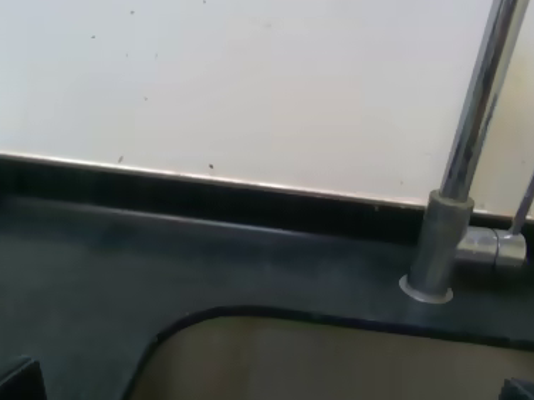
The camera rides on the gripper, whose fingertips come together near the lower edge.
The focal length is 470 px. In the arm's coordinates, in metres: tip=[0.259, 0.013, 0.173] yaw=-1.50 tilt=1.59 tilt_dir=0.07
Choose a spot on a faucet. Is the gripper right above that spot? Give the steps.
Faucet: pixel (463, 155)
Going straight down, the gripper lands: below the image
Gap right in the image ≈ 0.162 m
Gap up in the image ≈ 0.310 m
Image right, in the arm's axes = (cos(yaw), sin(yaw)) = (cos(-1.50), sin(-1.50)) = (0.071, -0.997)
Image up, in the arm's axes = (-sin(yaw), cos(yaw)) = (0.997, 0.071)
Move = gap right × image right + gap up × image up = 0.162 × (0.071, -0.997) + 0.310 × (0.997, 0.071) = (0.321, -0.140) m
New position = tip + move = (0.259, 0.013) + (0.321, -0.140) = (0.580, -0.127) m
Length of the move = √(0.321² + (-0.140)²) = 0.350 m
Lined up (within 0.02 m)? 0.350 ≥ 0.02, so no
